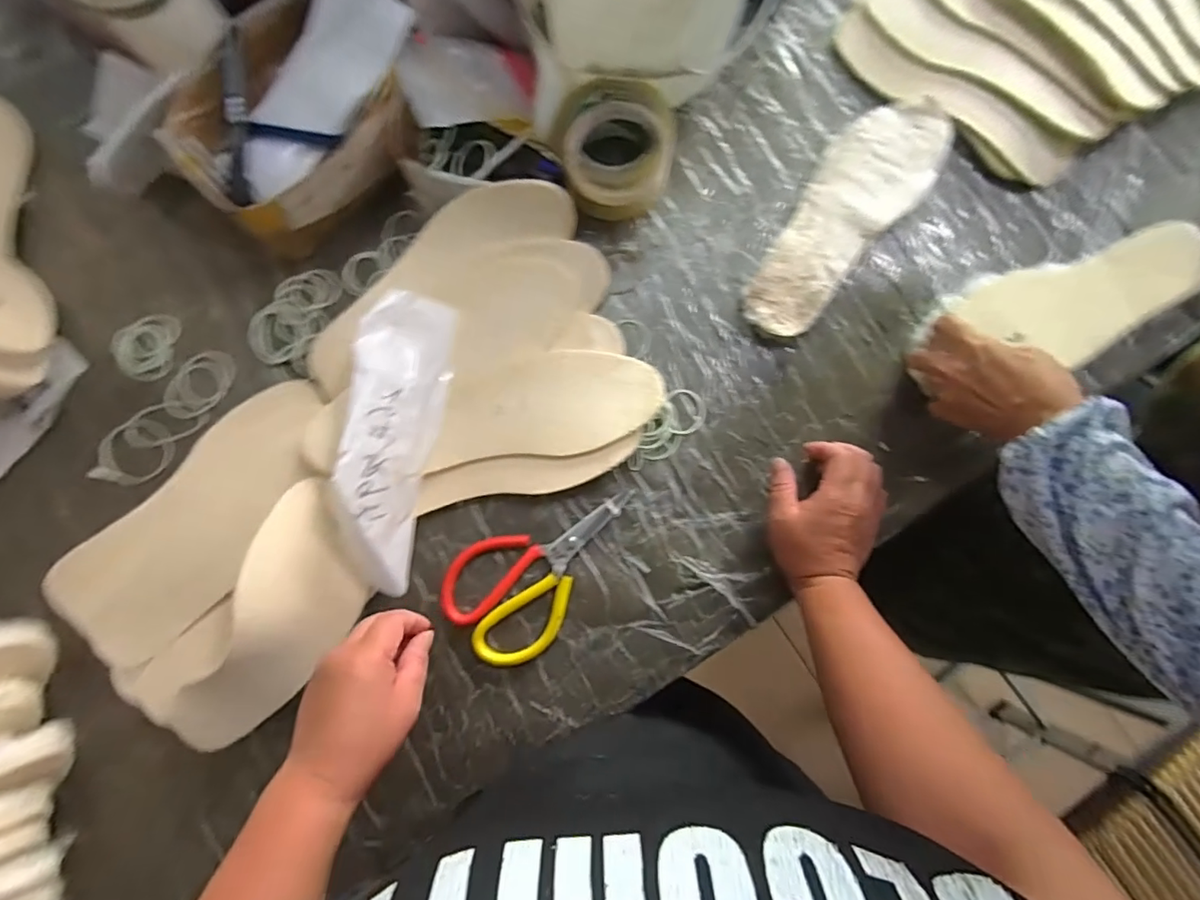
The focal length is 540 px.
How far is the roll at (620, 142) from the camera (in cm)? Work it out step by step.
Opposite edges: (612, 80), (612, 221)
True span parallel to the image plane: about 13.1 cm
Span in the image = 221 - 80 = 141 px
Depth = focal length * true span / span in the image = 540 * 13.1 / 141 = 50.2 cm
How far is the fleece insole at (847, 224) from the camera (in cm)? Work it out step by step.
Opposite edges: (935, 103), (746, 319)
True span parallel to the image plane: about 27.2 cm
Span in the image = sqrt((935 - 746)^2 + (319 - 103)^2) = 287 px
Depth = focal length * true span / span in the image = 540 * 27.2 / 287 = 51.2 cm
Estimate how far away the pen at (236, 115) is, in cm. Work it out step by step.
Opposite edges: (231, 24), (239, 206)
True span parallel to the image plane: about 15.6 cm
Span in the image = sqrt((239 - 231)^2 + (206 - 24)^2) = 182 px
Depth = focal length * true span / span in the image = 540 * 15.6 / 182 = 46.3 cm
